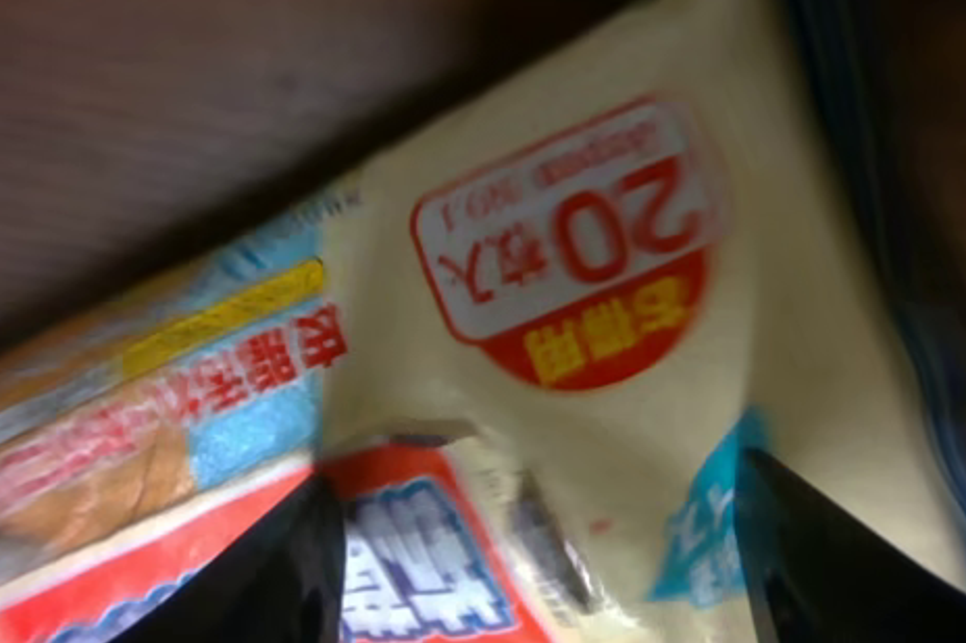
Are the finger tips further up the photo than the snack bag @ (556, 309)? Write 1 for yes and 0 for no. 0
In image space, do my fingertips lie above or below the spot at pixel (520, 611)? above
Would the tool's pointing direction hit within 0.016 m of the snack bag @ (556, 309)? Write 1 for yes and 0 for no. 0
